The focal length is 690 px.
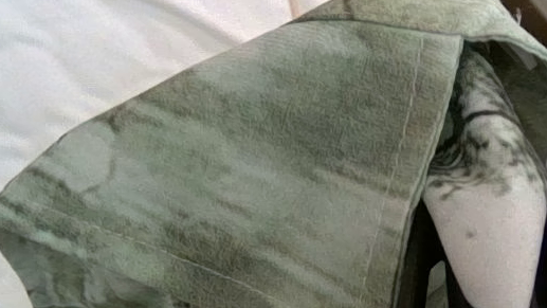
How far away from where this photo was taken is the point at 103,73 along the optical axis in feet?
1.83

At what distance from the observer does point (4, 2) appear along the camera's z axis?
560mm

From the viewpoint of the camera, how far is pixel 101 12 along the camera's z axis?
57.5 cm

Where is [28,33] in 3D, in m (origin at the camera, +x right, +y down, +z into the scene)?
(-0.171, -0.084, 0.555)

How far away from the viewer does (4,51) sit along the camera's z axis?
54.6 cm

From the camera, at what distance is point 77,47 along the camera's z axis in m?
0.56

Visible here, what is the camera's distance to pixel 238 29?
0.60 m

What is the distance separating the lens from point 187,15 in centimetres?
59.2

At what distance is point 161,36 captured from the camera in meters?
0.58

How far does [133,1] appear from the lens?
58.5cm
